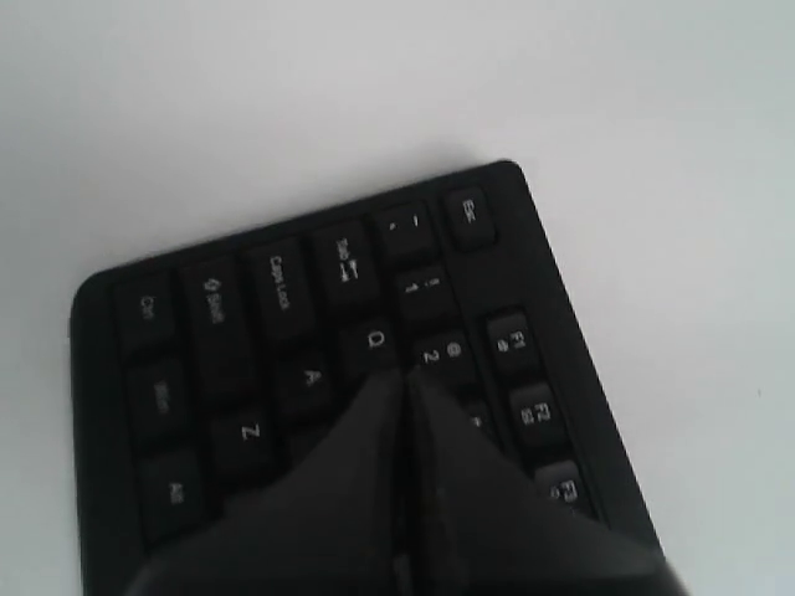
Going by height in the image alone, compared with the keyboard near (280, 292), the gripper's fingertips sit lower.
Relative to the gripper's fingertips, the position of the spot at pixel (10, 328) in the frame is higher.
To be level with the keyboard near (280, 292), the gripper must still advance 2.3 in.
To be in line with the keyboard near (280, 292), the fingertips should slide 1.3 in left.
